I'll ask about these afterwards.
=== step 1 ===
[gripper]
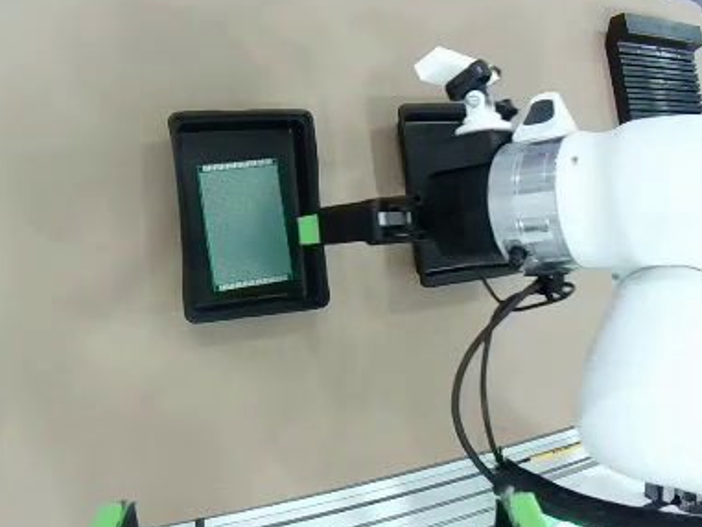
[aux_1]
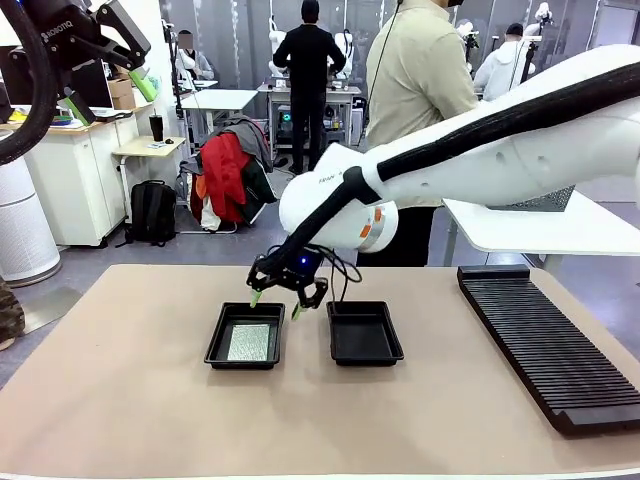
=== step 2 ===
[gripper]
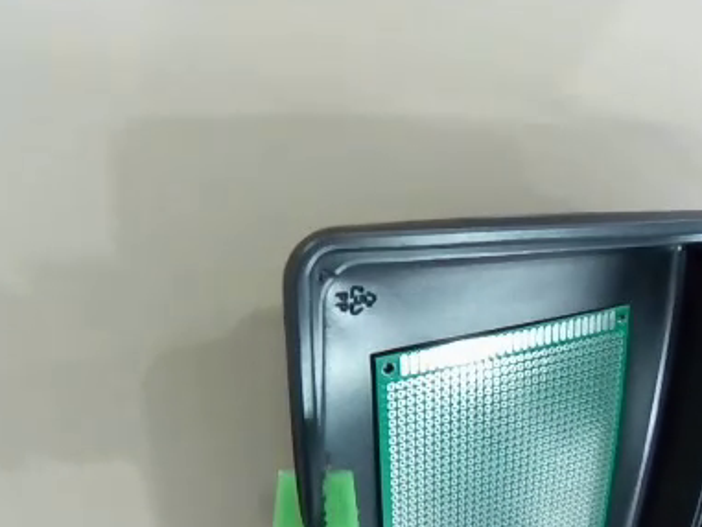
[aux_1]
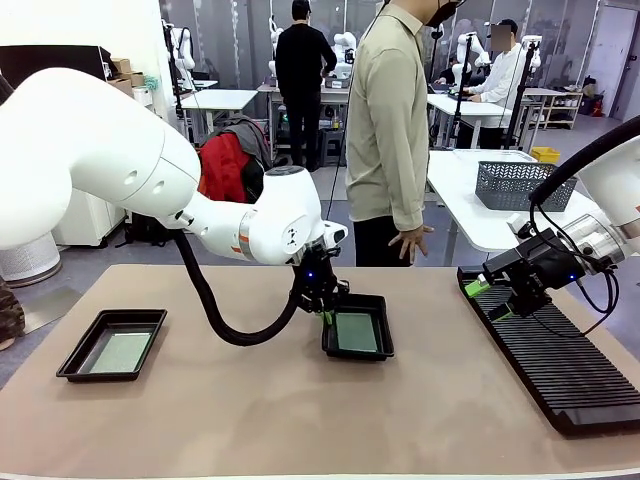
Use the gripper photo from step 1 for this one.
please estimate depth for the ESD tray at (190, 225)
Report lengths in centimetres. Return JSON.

{"estimate_cm": 57.9}

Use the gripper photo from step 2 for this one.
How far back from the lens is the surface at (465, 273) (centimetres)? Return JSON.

{"estimate_cm": 15.1}

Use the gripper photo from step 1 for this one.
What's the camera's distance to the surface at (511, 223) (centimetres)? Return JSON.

{"estimate_cm": 40.5}

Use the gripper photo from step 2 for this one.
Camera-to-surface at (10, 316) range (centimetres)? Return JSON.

{"estimate_cm": 14.7}

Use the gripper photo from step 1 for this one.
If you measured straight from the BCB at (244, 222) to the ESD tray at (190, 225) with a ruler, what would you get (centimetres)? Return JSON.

{"estimate_cm": 6.2}

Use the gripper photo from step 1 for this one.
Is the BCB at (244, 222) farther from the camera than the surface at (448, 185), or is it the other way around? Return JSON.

{"estimate": "BCB at (244, 222)"}

